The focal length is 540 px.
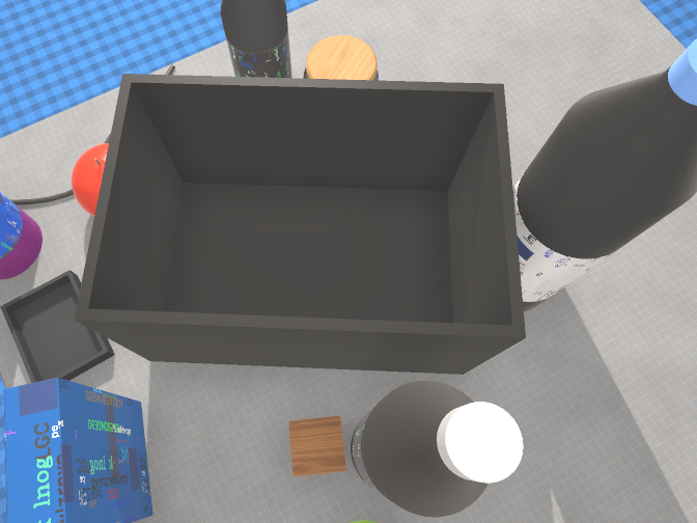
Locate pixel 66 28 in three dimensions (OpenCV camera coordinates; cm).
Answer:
(-75.5, -62.5, 141.7)

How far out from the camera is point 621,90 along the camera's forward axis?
0.316m

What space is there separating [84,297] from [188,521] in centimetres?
23.5

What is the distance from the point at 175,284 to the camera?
0.538 metres

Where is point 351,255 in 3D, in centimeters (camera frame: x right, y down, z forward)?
(0.3, -0.6, 55.6)

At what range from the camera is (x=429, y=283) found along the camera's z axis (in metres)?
0.550

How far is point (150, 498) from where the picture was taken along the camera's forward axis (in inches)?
18.59

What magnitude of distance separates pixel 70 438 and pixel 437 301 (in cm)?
34.4

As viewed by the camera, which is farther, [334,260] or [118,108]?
[334,260]

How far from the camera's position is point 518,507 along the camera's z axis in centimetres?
48.7

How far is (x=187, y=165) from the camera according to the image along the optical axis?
0.542 meters

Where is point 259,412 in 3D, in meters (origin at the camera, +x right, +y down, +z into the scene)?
(-0.083, 0.141, 0.503)

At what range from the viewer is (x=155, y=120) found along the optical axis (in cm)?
46.9

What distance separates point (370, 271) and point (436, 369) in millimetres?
117

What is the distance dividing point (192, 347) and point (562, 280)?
0.304 meters

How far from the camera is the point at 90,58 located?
1.387 metres

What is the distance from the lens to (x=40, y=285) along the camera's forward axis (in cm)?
51.6

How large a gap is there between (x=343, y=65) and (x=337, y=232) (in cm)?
16.4

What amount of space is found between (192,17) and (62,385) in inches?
52.97
